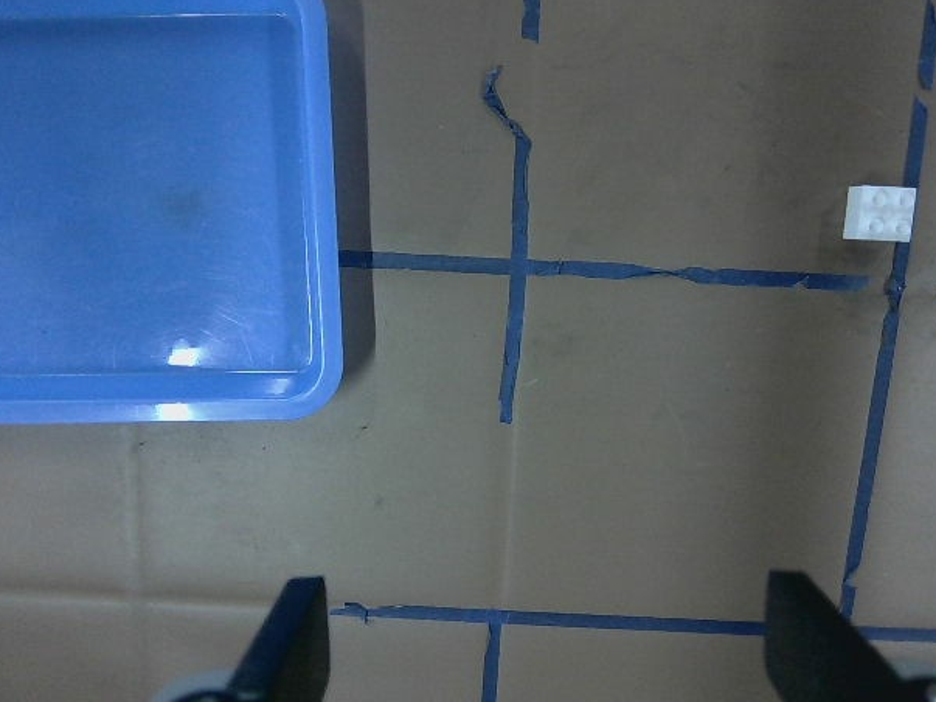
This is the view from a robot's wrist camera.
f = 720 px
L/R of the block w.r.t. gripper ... Right.
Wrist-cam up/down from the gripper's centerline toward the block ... Up.
